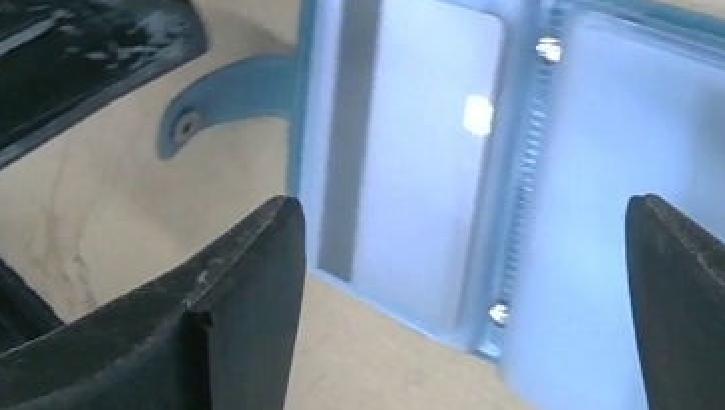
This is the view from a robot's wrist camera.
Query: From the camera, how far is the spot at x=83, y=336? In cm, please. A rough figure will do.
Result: ~9 cm
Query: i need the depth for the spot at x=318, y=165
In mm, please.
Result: ~251 mm
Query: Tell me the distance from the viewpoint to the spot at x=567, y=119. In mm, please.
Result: ~191 mm
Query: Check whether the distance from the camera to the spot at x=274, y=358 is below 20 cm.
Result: yes
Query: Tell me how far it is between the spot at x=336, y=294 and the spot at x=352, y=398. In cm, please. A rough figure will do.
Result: ~3 cm
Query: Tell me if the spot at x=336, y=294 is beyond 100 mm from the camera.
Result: yes
